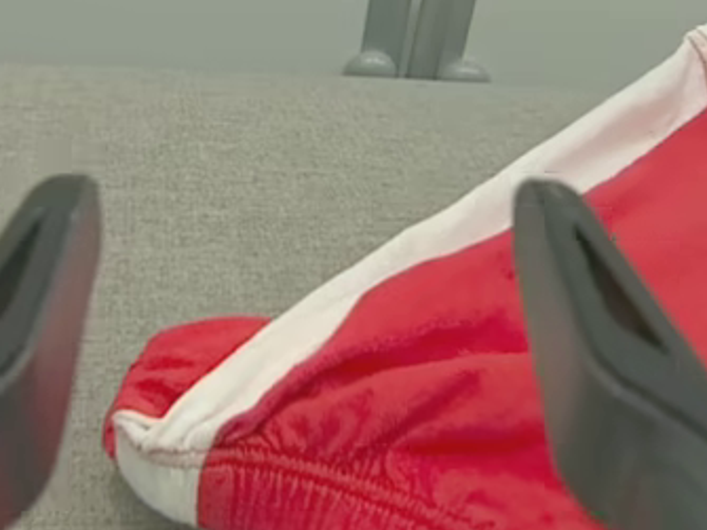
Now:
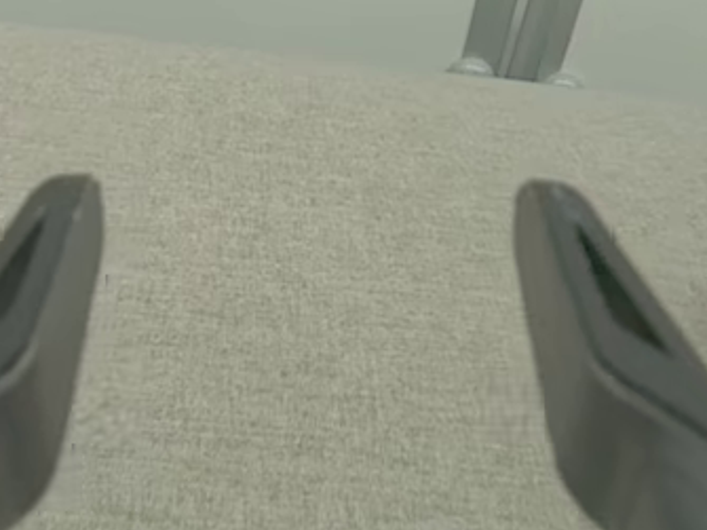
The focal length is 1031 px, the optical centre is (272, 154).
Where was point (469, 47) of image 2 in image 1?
[367, 37]
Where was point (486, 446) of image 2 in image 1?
hidden
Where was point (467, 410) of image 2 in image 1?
hidden
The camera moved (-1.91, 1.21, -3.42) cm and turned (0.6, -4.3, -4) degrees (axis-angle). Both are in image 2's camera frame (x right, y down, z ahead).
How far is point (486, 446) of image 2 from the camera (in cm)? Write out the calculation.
In image 1: hidden, so can't triangulate
Depth ~ 26.2 cm
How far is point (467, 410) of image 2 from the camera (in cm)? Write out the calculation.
In image 1: hidden, so can't triangulate
Depth ~ 27.1 cm
